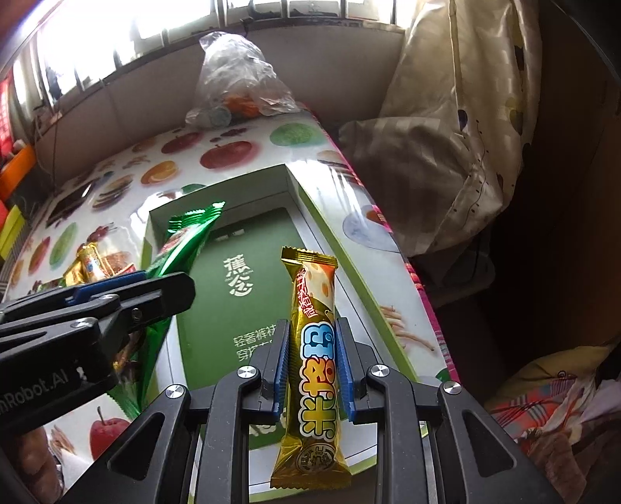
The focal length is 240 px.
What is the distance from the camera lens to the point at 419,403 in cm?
6.4

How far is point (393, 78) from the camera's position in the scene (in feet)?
1.403

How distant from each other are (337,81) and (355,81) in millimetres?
46

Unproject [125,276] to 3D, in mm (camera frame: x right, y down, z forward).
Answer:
(-107, 7, 109)

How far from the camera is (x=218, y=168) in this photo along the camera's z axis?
291mm

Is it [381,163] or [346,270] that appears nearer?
[346,270]

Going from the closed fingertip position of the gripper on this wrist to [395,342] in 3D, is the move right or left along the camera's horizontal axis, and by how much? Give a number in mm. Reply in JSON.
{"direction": "right", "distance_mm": 46}

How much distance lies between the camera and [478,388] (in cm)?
58.6

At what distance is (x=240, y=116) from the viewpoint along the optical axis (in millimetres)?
381

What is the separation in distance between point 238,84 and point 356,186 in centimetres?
28.7

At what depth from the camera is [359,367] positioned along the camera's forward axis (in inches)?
3.20

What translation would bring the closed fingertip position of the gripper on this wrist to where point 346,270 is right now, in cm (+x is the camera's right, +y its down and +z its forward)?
(2.4, -3.2, 3.0)

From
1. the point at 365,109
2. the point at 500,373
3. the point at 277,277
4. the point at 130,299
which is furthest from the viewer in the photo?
the point at 500,373

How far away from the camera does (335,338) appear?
10.9 centimetres

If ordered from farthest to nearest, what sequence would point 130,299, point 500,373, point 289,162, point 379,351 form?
point 500,373 > point 289,162 > point 379,351 > point 130,299

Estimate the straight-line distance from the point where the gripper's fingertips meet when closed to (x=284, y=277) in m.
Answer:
0.063

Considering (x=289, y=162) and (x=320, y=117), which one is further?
(x=320, y=117)

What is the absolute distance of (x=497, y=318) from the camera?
632 mm

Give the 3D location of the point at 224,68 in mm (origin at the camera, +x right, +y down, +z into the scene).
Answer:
(-146, -338, 289)

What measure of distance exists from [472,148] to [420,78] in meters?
0.230

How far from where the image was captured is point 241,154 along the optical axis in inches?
12.13

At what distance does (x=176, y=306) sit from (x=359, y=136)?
55.5 cm

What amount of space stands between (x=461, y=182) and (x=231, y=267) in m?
0.470

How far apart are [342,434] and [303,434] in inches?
2.13

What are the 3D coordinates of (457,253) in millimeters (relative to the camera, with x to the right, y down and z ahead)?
(353, -24, 492)

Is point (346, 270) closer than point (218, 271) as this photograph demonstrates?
Yes

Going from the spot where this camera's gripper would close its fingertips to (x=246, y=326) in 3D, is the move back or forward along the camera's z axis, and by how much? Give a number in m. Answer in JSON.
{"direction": "forward", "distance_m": 0.031}
